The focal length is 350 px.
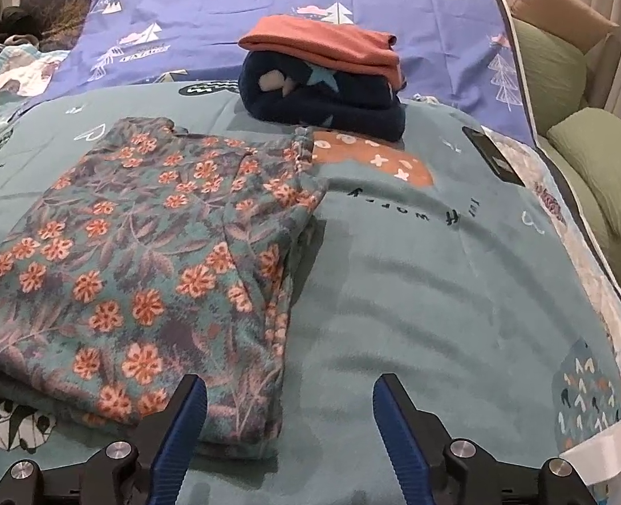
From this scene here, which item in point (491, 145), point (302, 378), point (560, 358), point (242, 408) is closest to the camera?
point (242, 408)

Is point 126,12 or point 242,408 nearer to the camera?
point 242,408

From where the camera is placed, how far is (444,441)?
0.244 ft

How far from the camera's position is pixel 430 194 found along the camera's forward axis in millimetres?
305

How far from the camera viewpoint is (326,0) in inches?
34.40

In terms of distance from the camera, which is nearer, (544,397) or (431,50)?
(544,397)

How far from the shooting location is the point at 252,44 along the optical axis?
343 millimetres

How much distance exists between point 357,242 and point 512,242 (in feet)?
0.569

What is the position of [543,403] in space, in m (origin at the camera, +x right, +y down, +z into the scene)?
(0.158, 0.095, 0.182)

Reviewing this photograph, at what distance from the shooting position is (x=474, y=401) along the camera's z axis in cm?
16.7

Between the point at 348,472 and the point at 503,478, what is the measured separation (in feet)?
0.281

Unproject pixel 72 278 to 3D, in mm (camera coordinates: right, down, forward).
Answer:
(-129, 11, 159)

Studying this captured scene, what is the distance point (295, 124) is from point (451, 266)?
24.5 cm

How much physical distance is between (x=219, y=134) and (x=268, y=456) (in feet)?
1.033

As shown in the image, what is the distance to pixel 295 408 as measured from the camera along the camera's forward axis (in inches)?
5.96

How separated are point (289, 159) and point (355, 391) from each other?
21.1cm

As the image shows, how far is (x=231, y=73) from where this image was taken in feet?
2.337

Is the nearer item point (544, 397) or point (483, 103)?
point (544, 397)

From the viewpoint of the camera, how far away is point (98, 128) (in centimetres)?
37.5

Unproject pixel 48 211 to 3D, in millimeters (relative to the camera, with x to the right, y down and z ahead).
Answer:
(-180, -34, 194)

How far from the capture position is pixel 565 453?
6.34 inches

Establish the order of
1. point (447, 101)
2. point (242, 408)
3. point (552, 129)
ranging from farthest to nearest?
point (552, 129), point (447, 101), point (242, 408)

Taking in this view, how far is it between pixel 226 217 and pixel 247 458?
0.128 m
